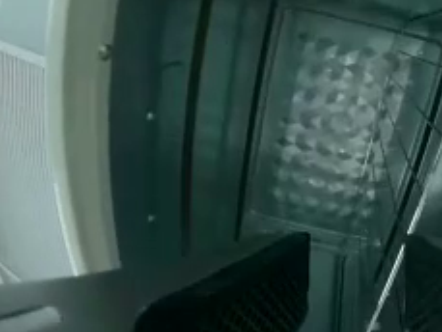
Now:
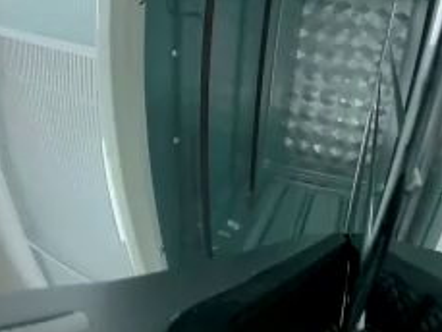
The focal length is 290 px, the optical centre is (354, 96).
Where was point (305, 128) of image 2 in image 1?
[298, 179]
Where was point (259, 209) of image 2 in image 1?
hidden
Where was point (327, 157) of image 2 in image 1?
[320, 211]
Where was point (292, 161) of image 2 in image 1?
[280, 213]
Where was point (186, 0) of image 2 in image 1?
[169, 49]
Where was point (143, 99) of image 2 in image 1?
[111, 178]
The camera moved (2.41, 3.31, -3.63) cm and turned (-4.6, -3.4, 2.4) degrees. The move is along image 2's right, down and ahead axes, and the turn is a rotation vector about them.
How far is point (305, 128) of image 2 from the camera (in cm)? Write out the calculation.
Match in image 1: (298, 179)
Lens distortion: small
Corrected for the turn = (298, 179) rotated by (4.6, 3.4, -2.4) degrees = (320, 156)
Disparity in y = 156 − 128 = 28 px
Pixels from centre = 156 − 96 = 60 px
Depth = (focal length × move down − pixels from centre × move ahead) / disparity = (290 × 3.31 − 60 × (-3.63)) / 28 = (959.9 − (-217.8)) / 28 = 1177.7 / 28 = 42.1 cm
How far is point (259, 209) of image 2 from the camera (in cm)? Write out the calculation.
Match in image 1: hidden, so can't triangulate
Depth ≈ 34.9 cm
